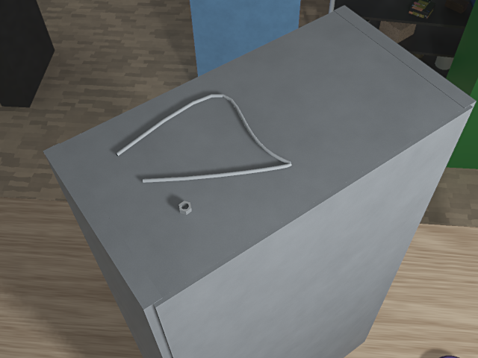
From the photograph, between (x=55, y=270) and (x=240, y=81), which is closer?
(x=240, y=81)

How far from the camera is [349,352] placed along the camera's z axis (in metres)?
0.995

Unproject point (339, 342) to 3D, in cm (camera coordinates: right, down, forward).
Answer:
(16.4, 26.7, 88.4)

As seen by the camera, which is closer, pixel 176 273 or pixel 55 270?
pixel 176 273

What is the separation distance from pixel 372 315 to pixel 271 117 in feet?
1.684

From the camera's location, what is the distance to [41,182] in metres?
2.130

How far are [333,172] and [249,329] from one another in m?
0.199

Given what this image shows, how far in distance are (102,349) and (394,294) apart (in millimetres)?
572

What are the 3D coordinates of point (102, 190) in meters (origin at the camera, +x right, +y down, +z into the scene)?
(-0.117, 0.010, 0.466)

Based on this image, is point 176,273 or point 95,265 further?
point 95,265

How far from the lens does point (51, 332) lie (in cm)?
103.9

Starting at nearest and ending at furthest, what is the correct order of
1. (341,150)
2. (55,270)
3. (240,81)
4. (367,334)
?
(341,150) < (240,81) < (367,334) < (55,270)

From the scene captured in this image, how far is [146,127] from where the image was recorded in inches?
20.02

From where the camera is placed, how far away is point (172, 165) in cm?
48.1

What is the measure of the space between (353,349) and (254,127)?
0.645m

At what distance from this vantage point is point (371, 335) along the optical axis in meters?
1.022

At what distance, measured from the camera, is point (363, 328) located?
3.029ft

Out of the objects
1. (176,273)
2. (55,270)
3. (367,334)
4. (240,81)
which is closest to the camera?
(176,273)

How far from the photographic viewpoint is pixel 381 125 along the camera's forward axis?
0.504 meters

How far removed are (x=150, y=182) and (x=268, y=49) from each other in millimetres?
203

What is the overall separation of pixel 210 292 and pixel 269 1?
1655 mm

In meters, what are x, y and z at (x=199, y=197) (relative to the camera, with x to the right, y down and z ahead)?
(-0.033, 0.015, 0.460)

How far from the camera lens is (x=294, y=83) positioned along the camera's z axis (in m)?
0.540
